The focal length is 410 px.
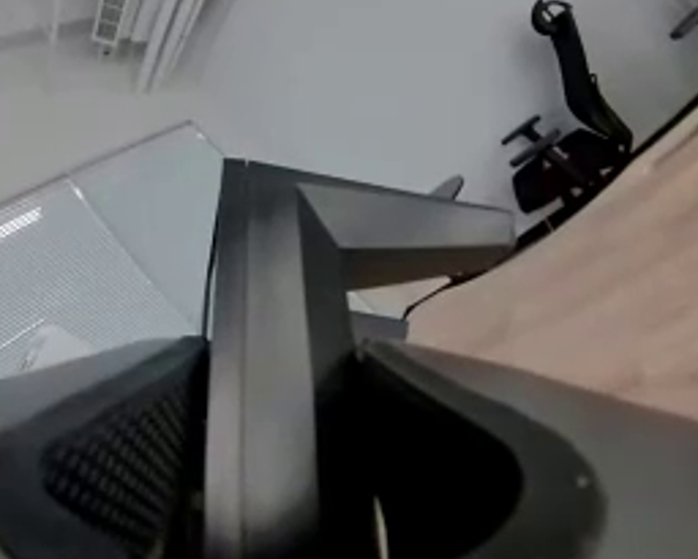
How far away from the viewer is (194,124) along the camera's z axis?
284.4cm

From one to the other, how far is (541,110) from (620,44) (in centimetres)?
52.7

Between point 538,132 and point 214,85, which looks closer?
point 538,132

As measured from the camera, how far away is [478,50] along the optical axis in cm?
197.1

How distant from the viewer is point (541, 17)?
1.577m

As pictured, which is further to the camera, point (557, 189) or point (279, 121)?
point (279, 121)

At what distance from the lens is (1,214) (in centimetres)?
182.1

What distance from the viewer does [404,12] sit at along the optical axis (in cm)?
199.4

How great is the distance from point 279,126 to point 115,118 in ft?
3.947

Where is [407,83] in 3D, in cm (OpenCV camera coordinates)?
(37.6, -112.0, 223.7)

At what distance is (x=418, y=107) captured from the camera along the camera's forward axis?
230.3 cm

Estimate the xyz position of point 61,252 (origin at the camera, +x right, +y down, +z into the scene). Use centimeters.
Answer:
(-158.3, -6.0, 199.8)

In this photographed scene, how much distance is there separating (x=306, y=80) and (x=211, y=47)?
0.902 m

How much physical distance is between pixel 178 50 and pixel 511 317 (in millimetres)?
2832

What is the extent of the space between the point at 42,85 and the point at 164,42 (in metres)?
0.948

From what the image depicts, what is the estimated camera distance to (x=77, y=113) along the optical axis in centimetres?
225.8

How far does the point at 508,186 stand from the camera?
234.8 centimetres

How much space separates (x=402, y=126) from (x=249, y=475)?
8.308 feet

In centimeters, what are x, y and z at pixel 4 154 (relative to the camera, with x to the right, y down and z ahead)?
(-207.2, -61.8, 189.0)

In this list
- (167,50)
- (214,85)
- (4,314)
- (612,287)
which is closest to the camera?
(612,287)

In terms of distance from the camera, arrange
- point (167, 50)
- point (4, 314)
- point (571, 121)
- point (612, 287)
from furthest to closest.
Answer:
point (167, 50) > point (571, 121) > point (4, 314) > point (612, 287)

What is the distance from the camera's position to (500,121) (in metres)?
2.150
